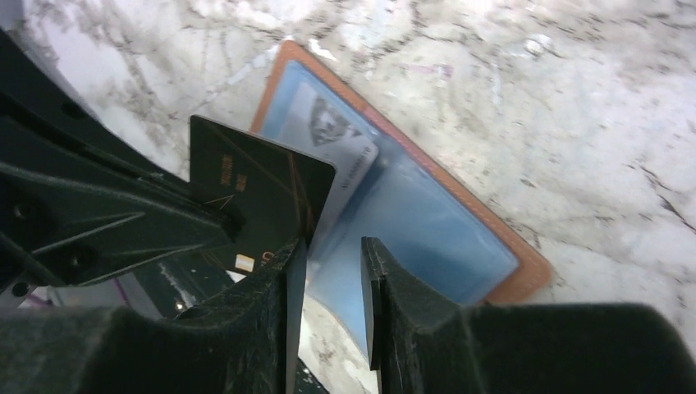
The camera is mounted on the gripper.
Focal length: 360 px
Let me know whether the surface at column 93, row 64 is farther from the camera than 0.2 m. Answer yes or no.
Yes.
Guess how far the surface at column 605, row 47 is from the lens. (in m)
0.106 m.
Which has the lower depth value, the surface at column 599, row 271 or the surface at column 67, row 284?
The surface at column 599, row 271.
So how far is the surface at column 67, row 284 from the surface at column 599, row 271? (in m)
0.211 m.
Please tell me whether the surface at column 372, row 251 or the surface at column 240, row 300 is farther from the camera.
The surface at column 372, row 251.
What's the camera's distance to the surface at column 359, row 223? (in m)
0.170 m.
